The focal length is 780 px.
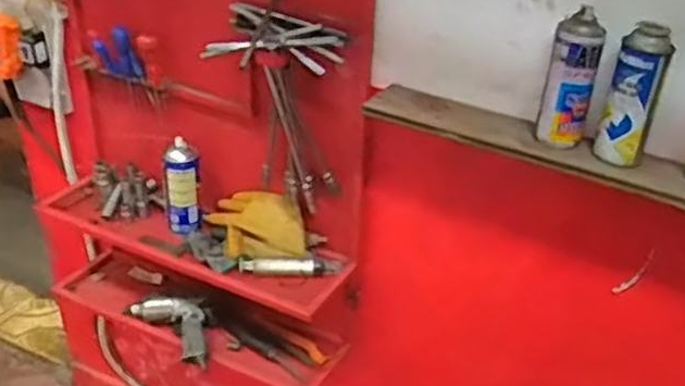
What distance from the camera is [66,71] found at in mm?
1505

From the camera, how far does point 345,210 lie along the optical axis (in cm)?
131.5

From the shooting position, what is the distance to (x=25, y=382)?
81.83 inches

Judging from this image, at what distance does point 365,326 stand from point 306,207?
0.279 metres

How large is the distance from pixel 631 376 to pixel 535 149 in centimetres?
46.9

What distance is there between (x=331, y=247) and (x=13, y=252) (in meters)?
1.563

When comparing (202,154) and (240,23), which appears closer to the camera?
(240,23)

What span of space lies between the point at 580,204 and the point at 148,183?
0.828m

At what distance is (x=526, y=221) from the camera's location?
114.2cm

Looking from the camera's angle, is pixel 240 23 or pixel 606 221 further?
pixel 240 23

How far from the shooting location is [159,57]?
1340mm

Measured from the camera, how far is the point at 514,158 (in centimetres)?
105.8

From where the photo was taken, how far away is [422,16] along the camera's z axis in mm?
1156

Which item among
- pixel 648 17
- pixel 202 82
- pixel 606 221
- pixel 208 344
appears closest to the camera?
pixel 648 17

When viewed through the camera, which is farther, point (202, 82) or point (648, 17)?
point (202, 82)

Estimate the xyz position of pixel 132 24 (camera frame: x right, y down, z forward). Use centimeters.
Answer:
(-34.5, -27.7, 133.3)

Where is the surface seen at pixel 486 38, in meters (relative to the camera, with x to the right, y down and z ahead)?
(0.202, -0.216, 1.088)

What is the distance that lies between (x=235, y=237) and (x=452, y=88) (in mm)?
475

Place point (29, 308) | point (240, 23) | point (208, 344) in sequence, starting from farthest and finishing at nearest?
point (29, 308), point (208, 344), point (240, 23)

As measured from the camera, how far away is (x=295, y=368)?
4.704 ft

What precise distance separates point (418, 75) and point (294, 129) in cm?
21.1

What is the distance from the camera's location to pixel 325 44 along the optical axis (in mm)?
1133

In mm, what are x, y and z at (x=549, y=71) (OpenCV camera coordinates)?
(271, -159, 1007)
